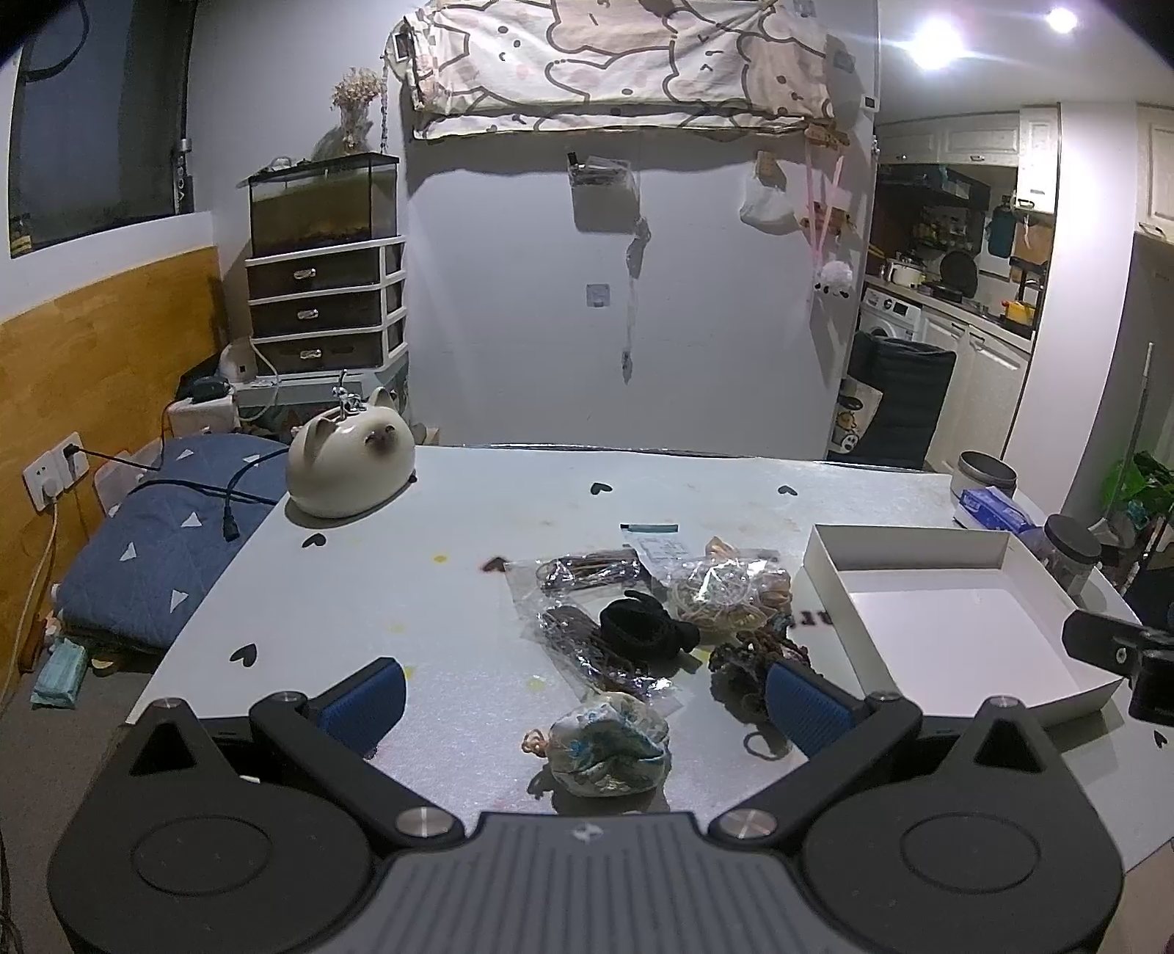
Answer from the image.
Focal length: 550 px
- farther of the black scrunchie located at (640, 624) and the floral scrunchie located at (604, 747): The black scrunchie.
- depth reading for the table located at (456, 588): 52.5 cm.
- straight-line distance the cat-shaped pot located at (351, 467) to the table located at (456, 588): 20.4 cm.
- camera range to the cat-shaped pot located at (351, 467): 58.9 cm.
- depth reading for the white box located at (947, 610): 51.0 cm.
